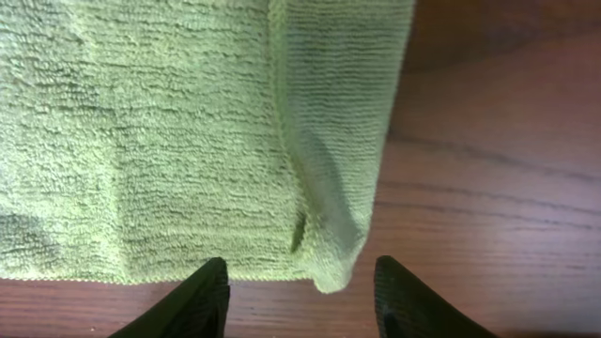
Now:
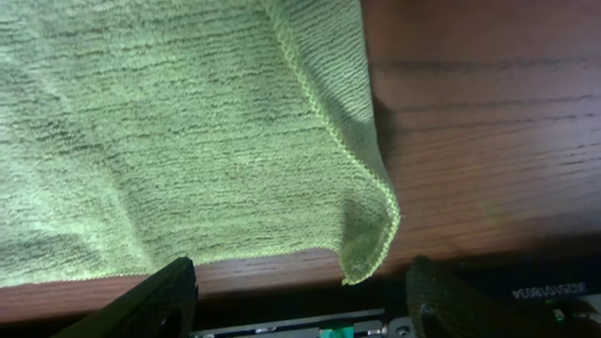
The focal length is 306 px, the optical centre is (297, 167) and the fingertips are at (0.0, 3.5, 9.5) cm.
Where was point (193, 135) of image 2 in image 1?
[229, 122]
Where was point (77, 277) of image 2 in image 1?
[18, 275]
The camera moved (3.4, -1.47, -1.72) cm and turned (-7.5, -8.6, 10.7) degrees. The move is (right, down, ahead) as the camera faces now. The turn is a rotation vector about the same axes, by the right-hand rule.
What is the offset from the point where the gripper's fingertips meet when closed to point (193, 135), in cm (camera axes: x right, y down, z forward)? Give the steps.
Same point in image 1: (229, 122)
Lens distortion: small
With the camera's turn undone = (229, 122) rotated by (7.5, 8.6, -10.7) degrees = (264, 91)
Shift in x = 264 − 193 = 71 px
Pixels from centre = 264 − 297 = -33 px
Depth = (focal length × move right − pixels from centre × move ahead) / shift = (306 × 3.4 − (-33) × (-1.72)) / 71 = (1040.4 − 56.76) / 71 = 983.64 / 71 = 13.9 cm
Right of the camera = (x − centre x) × depth / focal length = (193 − 297) × 13.9 / 306 = -4.7 cm
Down from the camera = (y − centre y) × depth / focal length = (135 − 167) × 13.9 / 306 = -1.5 cm
From the fingertips = (right, down, depth) − fingertips = (-4.7, -1.5, 13.9) − (0.0, 3.5, 9.5) = (-4.7, -5.0, 4.4) cm
Would the fingertips close on that exact spot? no
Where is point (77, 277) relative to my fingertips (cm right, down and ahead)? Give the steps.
Same point in image 1: (18, 275)
Lens distortion: small
With the camera's turn undone = (18, 275) rotated by (7.5, 8.6, -10.7) degrees = (118, 261)
Shift in x = 118 − 77 = 41 px
Pixels from centre = 118 − 297 = -179 px
Depth = (focal length × move right − pixels from centre × move ahead) / shift = (306 × 3.4 − (-179) × (-1.72)) / 41 = (1040.4 − 307.88) / 41 = 732.52 / 41 = 17.9 cm
Right of the camera ≈ -13.1 cm
Down from the camera ≈ 6.5 cm
From the fingertips = (right, down, depth) − fingertips = (-13.1, 6.5, 17.9) − (0.0, 3.5, 9.5) = (-13.1, 3.0, 8.4) cm
Would the fingertips close on that exact spot? no
